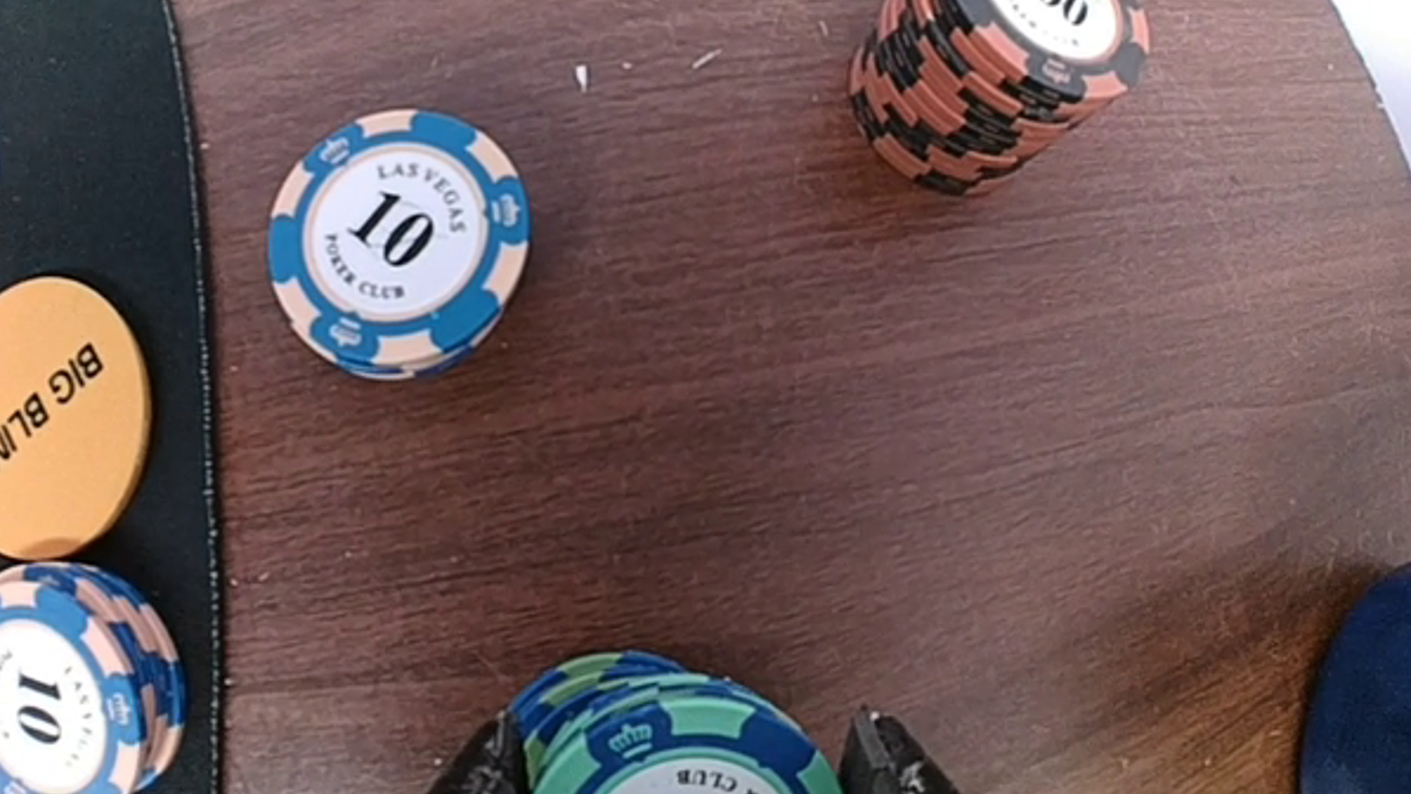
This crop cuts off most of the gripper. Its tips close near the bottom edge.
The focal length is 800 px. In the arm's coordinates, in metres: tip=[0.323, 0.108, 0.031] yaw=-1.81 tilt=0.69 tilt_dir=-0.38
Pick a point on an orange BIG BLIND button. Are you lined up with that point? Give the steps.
Orange BIG BLIND button: pixel (43, 417)
Spot straight below the gripper: (691, 758)
Offset right in the picture ≈ -0.106 m
Offset up in the picture ≈ 0.043 m
Picture right, in the arm's axes = (cos(yaw), sin(yaw)) = (cos(-1.81), sin(-1.81)) = (-0.237, -0.972)
Picture up, in the arm's axes = (-sin(yaw), cos(yaw)) = (0.972, -0.237)
Move = offset right * picture right + offset up * picture up = -0.106 * (-0.237, -0.972) + 0.043 * (0.972, -0.237) = (0.067, 0.093) m
New position = tip + move = (0.323, 0.108) + (0.067, 0.093) = (0.390, 0.201) m
Distance to move = sqrt(0.067^2 + 0.093^2) = 0.115 m
Lined up (within 0.02 m)? 0.115 >= 0.02, so no
